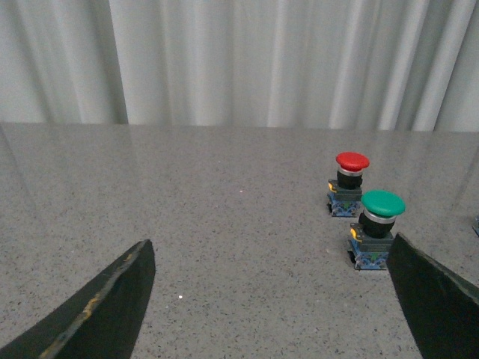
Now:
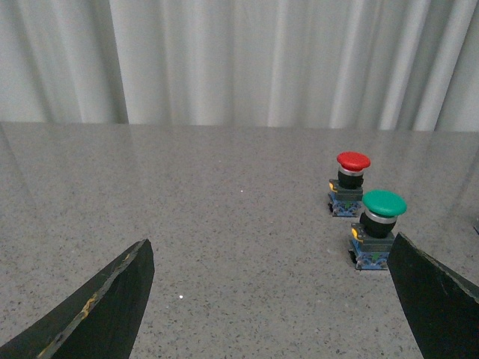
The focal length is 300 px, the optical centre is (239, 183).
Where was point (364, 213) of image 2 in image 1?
[362, 213]
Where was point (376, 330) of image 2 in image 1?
[375, 329]
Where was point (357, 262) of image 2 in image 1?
[356, 262]
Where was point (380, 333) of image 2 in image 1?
[379, 333]
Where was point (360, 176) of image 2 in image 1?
[359, 177]
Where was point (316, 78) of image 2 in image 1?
[316, 78]
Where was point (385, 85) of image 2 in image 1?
[384, 85]
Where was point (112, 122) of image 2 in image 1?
[112, 122]
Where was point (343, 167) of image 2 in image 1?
[342, 167]
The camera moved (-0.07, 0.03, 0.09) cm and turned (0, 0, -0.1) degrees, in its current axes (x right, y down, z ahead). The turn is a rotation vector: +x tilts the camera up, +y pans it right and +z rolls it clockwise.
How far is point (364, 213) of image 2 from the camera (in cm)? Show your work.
Same point in image 1: (362, 213)
Lens distortion: small
With the camera's turn undone = (362, 213) rotated by (0, 0, 0.1) degrees = (362, 213)
Parallax in x = 362 - 364 = -2 px, too small to triangulate
Estimated depth ≈ 27.9 cm
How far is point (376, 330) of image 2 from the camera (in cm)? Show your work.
Same point in image 1: (375, 329)
Lens distortion: small
With the camera's turn undone = (375, 329) rotated by (0, 0, 0.1) degrees = (375, 329)
Parallax in x = 375 - 376 = -1 px, too small to triangulate
Estimated depth ≈ 23.7 cm
